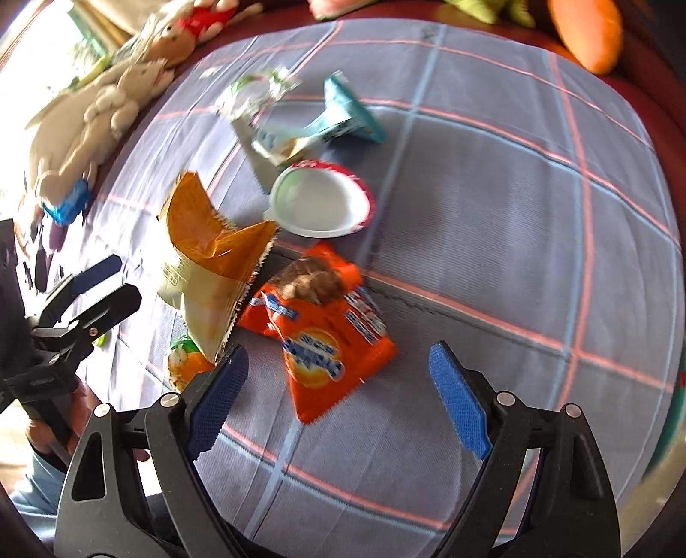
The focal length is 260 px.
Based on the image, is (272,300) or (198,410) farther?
(272,300)

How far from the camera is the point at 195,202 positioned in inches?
7.09

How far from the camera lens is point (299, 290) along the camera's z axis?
0.135 meters

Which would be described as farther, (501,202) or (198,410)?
(501,202)

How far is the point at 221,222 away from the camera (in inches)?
7.51

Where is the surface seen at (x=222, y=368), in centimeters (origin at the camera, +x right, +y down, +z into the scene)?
(-4.4, 3.5, 8.9)

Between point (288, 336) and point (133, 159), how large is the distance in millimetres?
443

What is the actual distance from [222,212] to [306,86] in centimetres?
17.5

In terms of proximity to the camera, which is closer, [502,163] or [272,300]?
[272,300]

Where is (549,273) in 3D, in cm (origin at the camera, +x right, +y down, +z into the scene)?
(14.9, -0.3, 14.3)

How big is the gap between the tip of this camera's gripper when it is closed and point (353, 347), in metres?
0.008

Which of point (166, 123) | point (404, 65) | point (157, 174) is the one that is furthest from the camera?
point (166, 123)

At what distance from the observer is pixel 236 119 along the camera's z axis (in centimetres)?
16.1

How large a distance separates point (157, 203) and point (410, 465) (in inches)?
14.18

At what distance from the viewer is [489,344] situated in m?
0.144

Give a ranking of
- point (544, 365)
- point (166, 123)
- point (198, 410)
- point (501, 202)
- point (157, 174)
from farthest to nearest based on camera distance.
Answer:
point (166, 123), point (157, 174), point (501, 202), point (544, 365), point (198, 410)

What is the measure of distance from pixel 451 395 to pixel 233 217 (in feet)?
0.685

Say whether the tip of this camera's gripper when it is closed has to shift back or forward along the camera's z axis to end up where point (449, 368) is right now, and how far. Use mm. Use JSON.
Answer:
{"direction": "back", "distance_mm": 39}

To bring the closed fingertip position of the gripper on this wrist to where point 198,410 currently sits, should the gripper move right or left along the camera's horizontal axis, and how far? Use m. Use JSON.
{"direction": "left", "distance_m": 0.045}

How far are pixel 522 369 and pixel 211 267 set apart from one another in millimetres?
212

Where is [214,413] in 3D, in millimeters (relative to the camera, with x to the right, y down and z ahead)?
(-43, 47, 75)

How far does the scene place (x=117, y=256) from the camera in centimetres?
18.0

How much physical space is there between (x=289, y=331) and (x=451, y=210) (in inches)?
5.31

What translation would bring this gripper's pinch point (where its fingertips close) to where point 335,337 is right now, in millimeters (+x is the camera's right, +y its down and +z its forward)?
(-3, -6, 4)

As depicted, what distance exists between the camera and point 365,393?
0.155m

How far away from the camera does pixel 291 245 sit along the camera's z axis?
19.2cm

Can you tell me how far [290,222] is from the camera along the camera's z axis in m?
0.176
